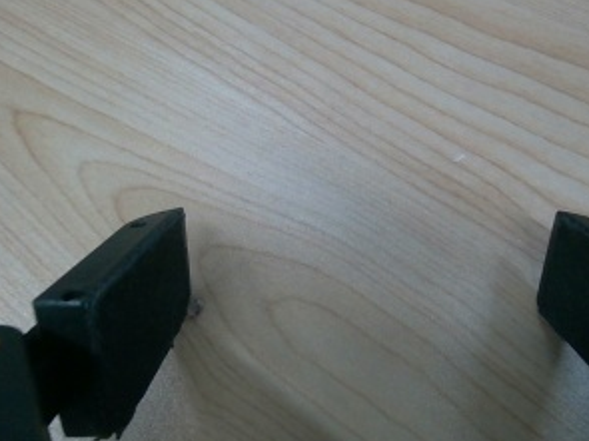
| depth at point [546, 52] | 13 centimeters. |
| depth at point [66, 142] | 13 centimeters. |
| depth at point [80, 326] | 6 centimeters. |
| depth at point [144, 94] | 13 centimeters. |
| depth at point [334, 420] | 9 centimeters. |
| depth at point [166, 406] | 10 centimeters. |
